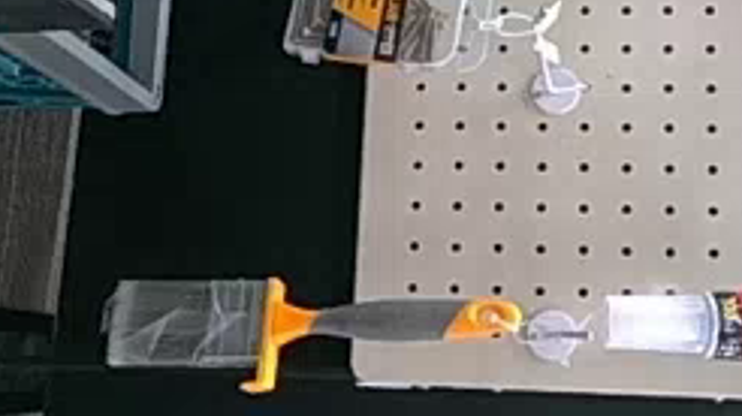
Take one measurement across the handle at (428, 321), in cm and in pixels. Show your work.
Actual span ≈ 11.4 cm
Edges: (315, 321), (520, 321)
Span in the image = 520 - 315 = 205 px
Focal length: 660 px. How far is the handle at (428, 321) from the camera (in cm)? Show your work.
Depth = focal length * actual span / span in the image = 660 * 11.4 / 205 = 36.7 cm
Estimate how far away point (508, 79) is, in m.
0.47
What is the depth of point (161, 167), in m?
0.53
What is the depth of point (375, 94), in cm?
47.6
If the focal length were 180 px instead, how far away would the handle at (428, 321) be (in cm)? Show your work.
Depth = focal length * actual span / span in the image = 180 * 11.4 / 205 = 10.0 cm
